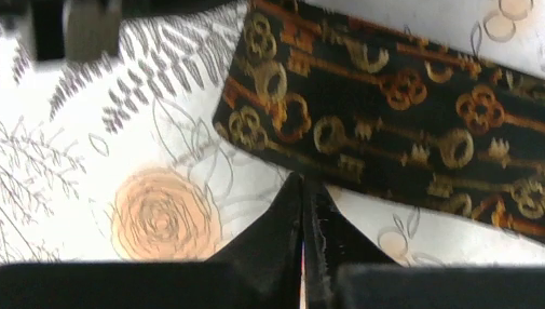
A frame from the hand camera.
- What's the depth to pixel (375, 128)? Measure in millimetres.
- approx. 138 millimetres
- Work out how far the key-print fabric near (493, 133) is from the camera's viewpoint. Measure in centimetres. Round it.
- approx. 13 centimetres
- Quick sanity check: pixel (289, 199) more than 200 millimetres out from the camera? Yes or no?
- no
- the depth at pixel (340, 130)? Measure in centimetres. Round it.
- approx. 14 centimetres
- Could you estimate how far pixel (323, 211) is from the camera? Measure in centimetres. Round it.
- approx. 11 centimetres
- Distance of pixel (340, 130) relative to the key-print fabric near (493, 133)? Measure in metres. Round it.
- approx. 0.04 metres
